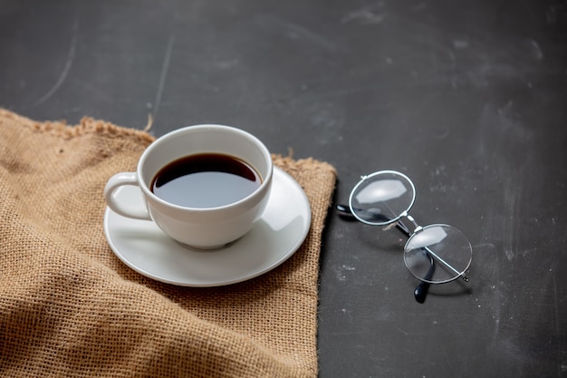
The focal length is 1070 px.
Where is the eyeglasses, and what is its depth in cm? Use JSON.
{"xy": [422, 241], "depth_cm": 75.9}
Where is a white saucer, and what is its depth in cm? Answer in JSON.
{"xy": [218, 261], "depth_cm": 73.5}
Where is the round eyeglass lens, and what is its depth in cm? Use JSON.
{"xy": [381, 198], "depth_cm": 79.8}
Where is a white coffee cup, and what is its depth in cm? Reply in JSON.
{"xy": [197, 218], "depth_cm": 70.1}
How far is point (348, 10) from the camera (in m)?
1.007
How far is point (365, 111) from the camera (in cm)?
89.3
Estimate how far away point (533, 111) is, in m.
0.883
